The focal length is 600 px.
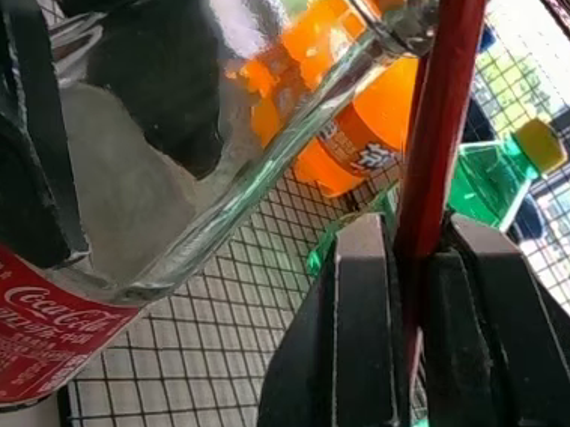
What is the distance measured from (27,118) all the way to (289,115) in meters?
0.04

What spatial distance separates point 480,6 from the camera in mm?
71

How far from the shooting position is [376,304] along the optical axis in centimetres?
7.1

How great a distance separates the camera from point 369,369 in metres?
0.06

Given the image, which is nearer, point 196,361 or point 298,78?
point 298,78

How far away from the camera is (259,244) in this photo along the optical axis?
1.100 feet

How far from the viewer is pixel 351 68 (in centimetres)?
10.4

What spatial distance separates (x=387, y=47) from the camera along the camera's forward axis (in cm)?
10.2

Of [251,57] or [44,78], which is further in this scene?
[251,57]

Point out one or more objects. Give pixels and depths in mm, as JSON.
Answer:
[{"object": "red bottle opener", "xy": [453, 60], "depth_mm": 72}]

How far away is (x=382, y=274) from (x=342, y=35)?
0.04 m

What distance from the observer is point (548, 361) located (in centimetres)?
6.2

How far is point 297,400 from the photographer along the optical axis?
0.208ft

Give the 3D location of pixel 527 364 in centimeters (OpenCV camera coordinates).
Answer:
(2.6, 1.6, 6.2)

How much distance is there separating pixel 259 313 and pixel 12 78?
0.24m

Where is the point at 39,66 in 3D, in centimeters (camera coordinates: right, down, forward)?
(-3.1, -1.9, 7.7)

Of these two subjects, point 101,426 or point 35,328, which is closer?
point 35,328

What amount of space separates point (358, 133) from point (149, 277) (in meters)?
0.28
